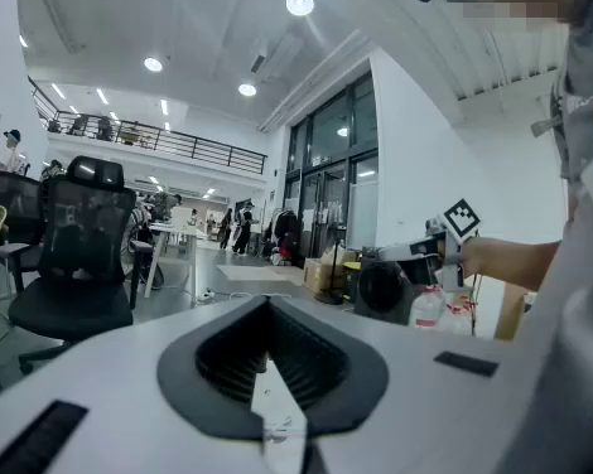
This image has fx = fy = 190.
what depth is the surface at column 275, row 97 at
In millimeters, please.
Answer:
~5172 millimeters
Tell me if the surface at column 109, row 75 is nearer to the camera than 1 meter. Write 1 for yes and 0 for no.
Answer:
0
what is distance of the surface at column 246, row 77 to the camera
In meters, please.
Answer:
~4.380 meters
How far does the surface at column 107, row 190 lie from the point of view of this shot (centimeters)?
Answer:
~74.5 centimeters
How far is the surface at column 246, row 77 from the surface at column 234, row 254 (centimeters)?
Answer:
~546.6 centimeters
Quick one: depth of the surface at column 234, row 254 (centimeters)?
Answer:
~552.6 centimeters
